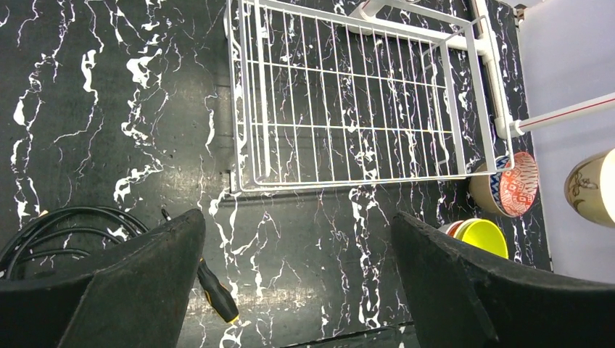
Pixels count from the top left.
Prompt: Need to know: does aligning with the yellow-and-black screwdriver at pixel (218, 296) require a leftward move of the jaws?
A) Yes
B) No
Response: A) Yes

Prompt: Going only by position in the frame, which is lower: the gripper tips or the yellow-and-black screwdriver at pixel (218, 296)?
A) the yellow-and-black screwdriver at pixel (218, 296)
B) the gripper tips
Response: A) the yellow-and-black screwdriver at pixel (218, 296)

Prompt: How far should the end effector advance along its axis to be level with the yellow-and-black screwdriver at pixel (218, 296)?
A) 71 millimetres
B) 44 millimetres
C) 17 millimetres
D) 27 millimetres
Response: B) 44 millimetres

